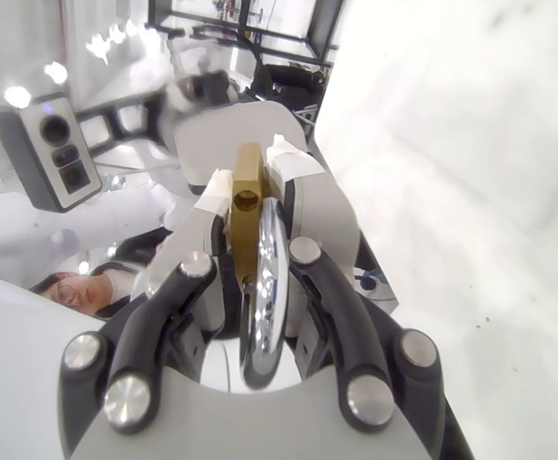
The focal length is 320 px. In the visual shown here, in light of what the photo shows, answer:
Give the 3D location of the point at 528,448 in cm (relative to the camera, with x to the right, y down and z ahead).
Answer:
(13.8, 12.1, 18.9)

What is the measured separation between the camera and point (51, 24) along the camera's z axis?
12.721 feet

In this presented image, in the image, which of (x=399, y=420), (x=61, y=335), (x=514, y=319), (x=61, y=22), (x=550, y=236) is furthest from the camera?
(x=61, y=22)

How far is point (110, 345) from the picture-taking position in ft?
0.240

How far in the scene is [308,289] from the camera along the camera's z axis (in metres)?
0.086

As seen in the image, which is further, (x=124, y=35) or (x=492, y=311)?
(x=124, y=35)

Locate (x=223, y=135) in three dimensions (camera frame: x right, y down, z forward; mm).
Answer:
(-31, -52, 174)

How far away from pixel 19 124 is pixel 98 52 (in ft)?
19.843

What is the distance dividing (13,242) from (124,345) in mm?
448

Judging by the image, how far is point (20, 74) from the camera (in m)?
3.707

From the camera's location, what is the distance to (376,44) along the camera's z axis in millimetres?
391

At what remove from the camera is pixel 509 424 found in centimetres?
20.3

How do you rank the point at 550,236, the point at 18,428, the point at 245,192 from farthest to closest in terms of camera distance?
the point at 18,428
the point at 550,236
the point at 245,192

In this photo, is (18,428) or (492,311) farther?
(18,428)

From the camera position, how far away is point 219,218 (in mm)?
102

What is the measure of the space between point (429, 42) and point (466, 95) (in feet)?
0.275

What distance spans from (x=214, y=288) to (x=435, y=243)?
0.789ft

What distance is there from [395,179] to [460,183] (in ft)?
0.298

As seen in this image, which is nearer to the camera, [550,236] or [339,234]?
[339,234]

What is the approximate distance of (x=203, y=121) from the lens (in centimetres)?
17.8

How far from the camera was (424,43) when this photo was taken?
296 mm

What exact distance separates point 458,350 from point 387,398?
22.1cm

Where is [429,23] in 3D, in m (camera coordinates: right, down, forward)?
(0.147, -0.199, 0.290)
